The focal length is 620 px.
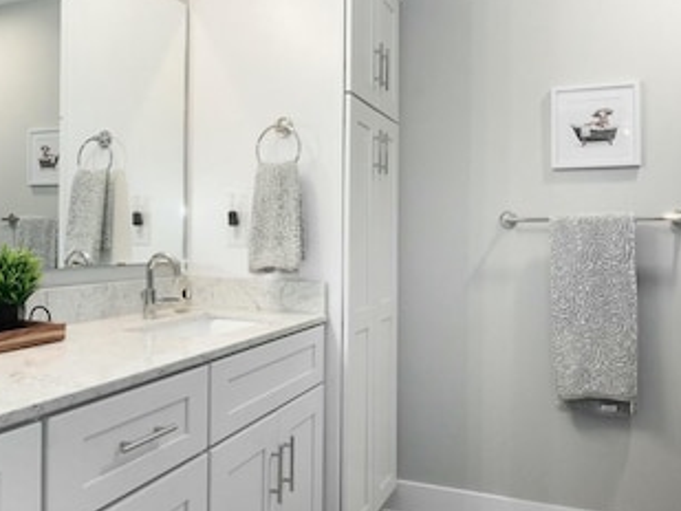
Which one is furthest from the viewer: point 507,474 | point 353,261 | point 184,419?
point 507,474

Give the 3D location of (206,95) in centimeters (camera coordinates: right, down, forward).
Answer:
(-48, -57, 220)

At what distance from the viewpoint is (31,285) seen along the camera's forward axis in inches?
59.2

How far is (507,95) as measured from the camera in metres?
2.46

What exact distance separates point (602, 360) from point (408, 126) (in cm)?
117

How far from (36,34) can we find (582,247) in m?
1.90

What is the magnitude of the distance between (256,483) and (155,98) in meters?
1.30

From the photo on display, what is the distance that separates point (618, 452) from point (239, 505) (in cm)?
154

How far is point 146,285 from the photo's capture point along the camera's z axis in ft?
6.66

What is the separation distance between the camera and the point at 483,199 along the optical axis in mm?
2497

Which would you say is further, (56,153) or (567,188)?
(567,188)

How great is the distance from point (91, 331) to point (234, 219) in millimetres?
644

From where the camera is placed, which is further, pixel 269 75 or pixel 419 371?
pixel 419 371

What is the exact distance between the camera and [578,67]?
2363 mm

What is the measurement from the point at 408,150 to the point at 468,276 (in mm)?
576

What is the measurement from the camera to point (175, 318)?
1.96 m

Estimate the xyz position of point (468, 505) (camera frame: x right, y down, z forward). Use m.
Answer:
(0.51, 1.01, 2.54)

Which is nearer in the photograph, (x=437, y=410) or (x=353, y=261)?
(x=353, y=261)

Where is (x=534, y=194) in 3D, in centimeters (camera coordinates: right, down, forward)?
(75, -24, 242)

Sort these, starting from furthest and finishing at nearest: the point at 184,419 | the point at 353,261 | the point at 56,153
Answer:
1. the point at 353,261
2. the point at 56,153
3. the point at 184,419

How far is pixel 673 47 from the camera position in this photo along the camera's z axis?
226 centimetres

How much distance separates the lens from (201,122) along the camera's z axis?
2.20 meters

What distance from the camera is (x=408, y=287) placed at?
2.62 m
